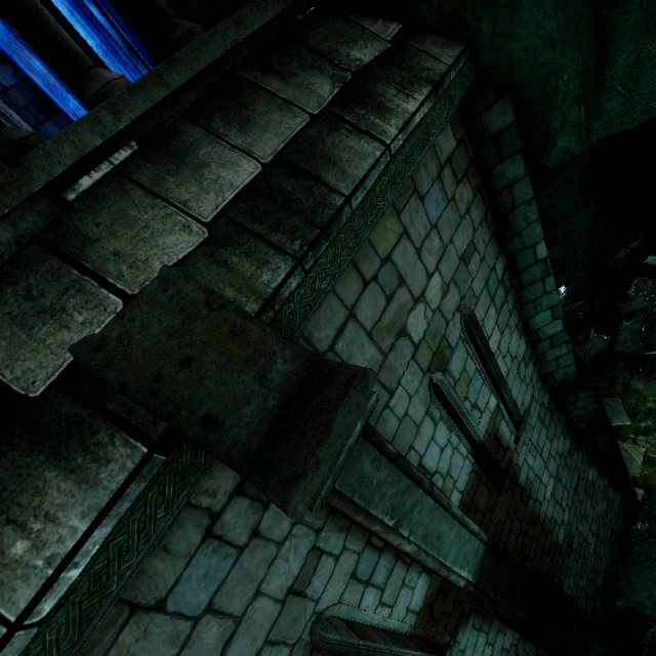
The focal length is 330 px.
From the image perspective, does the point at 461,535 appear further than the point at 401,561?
No

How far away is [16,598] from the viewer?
1.30m

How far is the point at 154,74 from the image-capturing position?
6.98 ft

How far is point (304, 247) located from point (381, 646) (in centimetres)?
418

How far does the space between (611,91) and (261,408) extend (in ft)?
15.6

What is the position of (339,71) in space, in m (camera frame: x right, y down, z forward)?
(0.10, -2.13, 2.72)

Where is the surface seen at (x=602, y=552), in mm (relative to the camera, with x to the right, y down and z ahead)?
(7491, 6147, 8961)

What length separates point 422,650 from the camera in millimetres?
4195

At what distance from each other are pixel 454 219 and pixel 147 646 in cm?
428

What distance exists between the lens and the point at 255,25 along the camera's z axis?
8.36 ft

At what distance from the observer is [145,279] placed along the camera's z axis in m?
1.83

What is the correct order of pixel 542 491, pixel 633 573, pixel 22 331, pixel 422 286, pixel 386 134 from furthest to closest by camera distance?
pixel 633 573
pixel 542 491
pixel 422 286
pixel 386 134
pixel 22 331

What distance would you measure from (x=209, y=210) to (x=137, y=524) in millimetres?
1745

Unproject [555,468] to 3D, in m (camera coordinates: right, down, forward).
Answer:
(4.79, 2.98, 6.93)

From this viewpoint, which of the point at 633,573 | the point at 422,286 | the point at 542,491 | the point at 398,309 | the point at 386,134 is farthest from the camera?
the point at 633,573

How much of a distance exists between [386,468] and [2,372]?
2227mm

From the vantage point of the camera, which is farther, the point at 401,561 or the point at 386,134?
the point at 401,561

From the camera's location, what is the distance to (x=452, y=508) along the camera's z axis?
2.92 meters

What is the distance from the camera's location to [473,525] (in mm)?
3252

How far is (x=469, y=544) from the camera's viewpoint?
3326mm

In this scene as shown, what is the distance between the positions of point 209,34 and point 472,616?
7.59 meters

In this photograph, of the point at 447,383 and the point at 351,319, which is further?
the point at 447,383

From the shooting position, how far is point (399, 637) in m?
4.10
